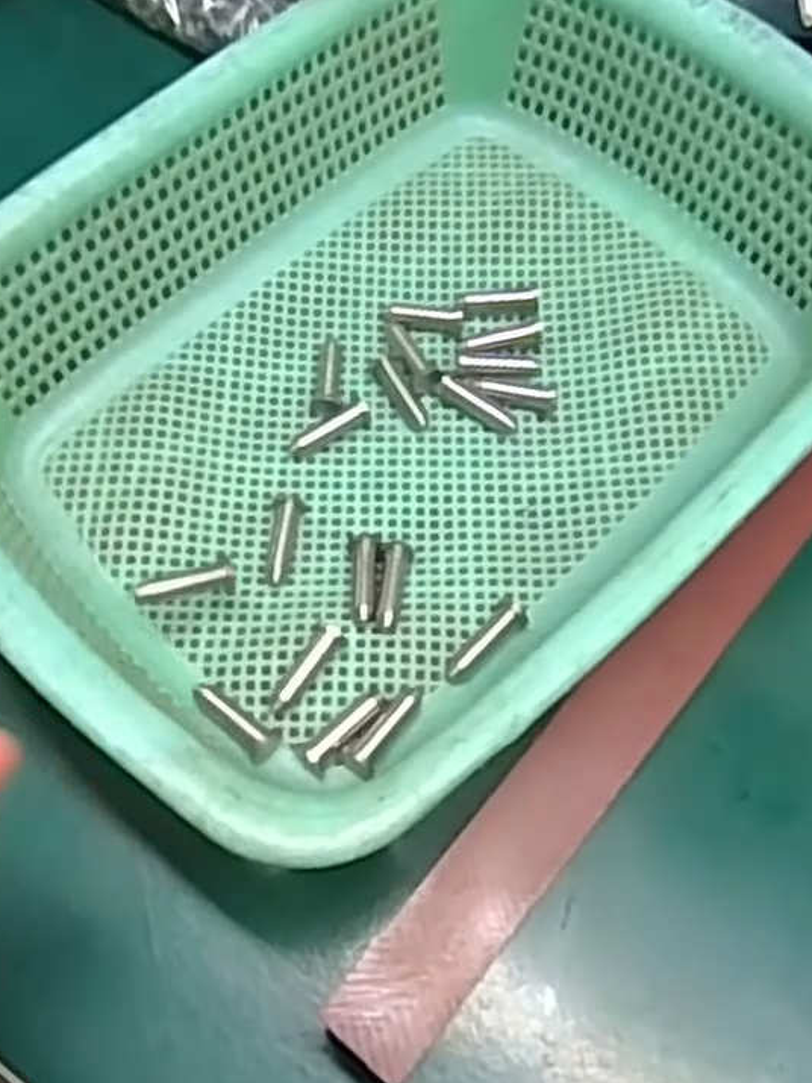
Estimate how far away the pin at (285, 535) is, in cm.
36.8
